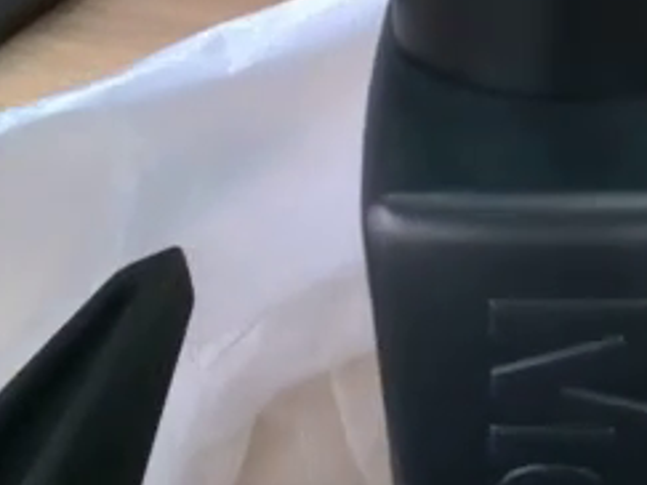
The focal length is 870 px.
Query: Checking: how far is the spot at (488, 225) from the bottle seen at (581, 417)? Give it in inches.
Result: 0.8
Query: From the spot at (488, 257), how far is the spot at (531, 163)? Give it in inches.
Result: 0.3
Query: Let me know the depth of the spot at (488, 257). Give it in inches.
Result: 2.6
